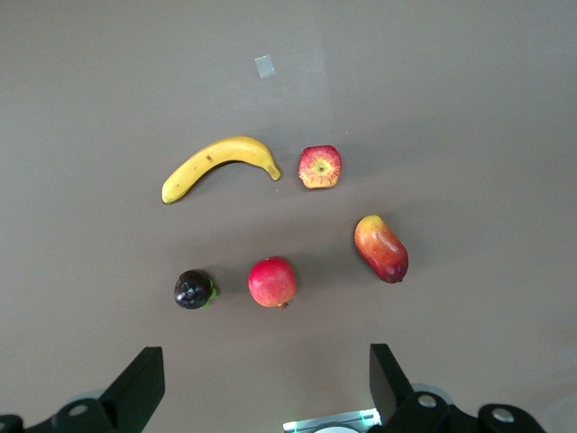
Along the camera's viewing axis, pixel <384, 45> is 20.7 inches out.
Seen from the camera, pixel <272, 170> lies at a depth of 21.3 inches.
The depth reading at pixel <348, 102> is 21.4 inches.
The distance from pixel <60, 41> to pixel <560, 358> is 40.0 inches.
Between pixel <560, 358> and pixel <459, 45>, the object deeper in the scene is pixel <560, 358>.
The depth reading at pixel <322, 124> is 21.7 inches.
